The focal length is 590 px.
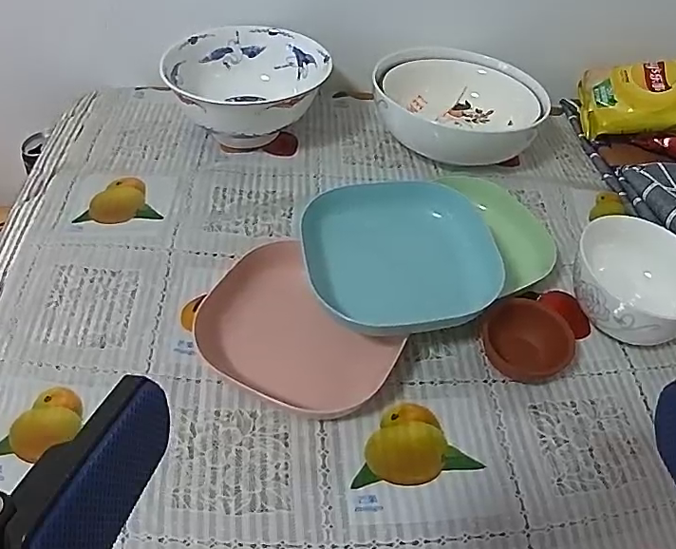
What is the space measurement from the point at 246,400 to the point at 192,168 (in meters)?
0.269

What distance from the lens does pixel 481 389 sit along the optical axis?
40.8 centimetres

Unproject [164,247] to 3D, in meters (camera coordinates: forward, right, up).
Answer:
(0.487, -0.149, 0.021)

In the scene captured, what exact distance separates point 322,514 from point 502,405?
0.151 m

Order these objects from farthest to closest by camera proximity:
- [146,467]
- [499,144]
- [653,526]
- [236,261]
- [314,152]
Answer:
[314,152], [499,144], [236,261], [653,526], [146,467]

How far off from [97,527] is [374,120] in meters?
0.622

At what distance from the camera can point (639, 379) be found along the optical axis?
416 millimetres

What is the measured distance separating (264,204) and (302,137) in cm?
12.5

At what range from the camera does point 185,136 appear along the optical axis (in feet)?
1.983

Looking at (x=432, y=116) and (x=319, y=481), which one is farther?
(x=432, y=116)

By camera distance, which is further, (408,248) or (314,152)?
(314,152)

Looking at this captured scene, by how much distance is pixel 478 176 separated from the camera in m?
0.589

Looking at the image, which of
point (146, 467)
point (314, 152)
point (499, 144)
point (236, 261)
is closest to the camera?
point (146, 467)

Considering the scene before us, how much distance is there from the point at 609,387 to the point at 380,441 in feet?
0.604

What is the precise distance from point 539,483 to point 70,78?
2.248ft

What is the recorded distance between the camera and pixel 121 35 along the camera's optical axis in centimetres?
63.3

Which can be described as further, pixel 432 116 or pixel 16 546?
pixel 432 116

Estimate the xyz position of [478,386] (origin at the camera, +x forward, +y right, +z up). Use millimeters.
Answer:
(411, 100, -82)

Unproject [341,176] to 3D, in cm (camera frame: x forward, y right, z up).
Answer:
(57.2, 0.3, 9.6)

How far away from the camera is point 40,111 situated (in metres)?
0.693

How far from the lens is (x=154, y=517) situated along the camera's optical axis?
32.7 centimetres

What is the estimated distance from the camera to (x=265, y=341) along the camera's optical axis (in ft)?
1.385

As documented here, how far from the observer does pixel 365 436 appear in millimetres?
379
